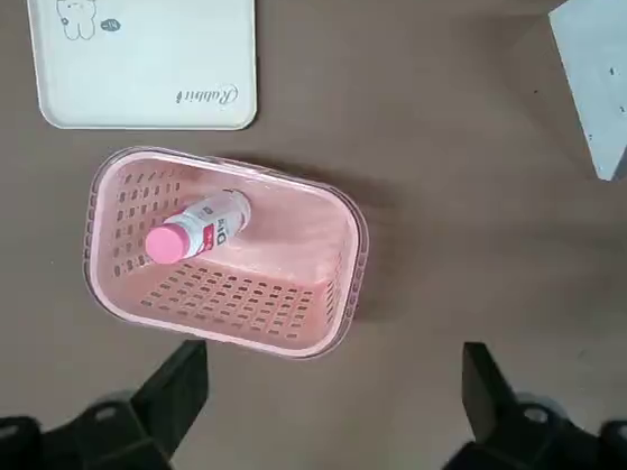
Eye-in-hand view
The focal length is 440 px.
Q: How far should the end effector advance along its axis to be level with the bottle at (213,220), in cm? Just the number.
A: 33.1
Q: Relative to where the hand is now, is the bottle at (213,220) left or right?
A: left
